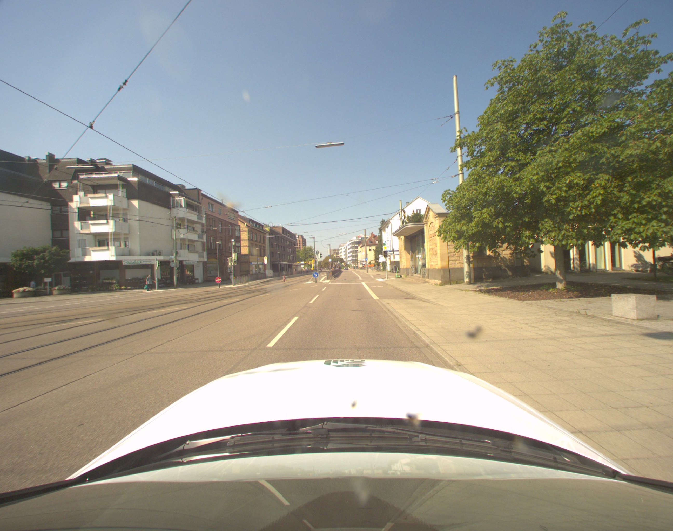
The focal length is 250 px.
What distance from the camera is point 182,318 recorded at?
8942 millimetres

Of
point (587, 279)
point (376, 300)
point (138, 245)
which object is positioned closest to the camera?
point (376, 300)

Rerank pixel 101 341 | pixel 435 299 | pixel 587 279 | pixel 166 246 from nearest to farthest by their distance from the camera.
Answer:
pixel 101 341, pixel 435 299, pixel 587 279, pixel 166 246

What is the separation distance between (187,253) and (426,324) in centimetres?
3591

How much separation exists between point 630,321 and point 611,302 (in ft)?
1.77

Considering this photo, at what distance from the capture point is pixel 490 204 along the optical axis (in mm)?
9323

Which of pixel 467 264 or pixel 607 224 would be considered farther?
pixel 467 264

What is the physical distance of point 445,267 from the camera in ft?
49.7

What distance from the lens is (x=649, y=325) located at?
500 centimetres

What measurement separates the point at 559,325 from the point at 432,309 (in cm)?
341

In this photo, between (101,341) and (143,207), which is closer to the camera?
(101,341)

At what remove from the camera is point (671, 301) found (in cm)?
710

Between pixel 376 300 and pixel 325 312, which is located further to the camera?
pixel 376 300

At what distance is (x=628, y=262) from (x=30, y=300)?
44764 mm

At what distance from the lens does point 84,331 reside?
7373 millimetres

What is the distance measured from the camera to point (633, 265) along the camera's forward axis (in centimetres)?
1544

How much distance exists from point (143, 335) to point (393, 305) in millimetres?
7707

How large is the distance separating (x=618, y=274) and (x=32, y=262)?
44.3 metres

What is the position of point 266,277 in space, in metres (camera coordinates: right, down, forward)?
(-12.35, 2.17, 41.59)

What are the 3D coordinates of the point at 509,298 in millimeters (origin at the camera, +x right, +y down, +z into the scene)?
(6397, 1301, 9556)

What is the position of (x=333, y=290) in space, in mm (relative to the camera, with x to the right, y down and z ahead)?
(-496, 1797, 17028)

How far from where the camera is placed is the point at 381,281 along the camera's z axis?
79.4 feet

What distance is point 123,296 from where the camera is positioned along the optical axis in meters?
21.5
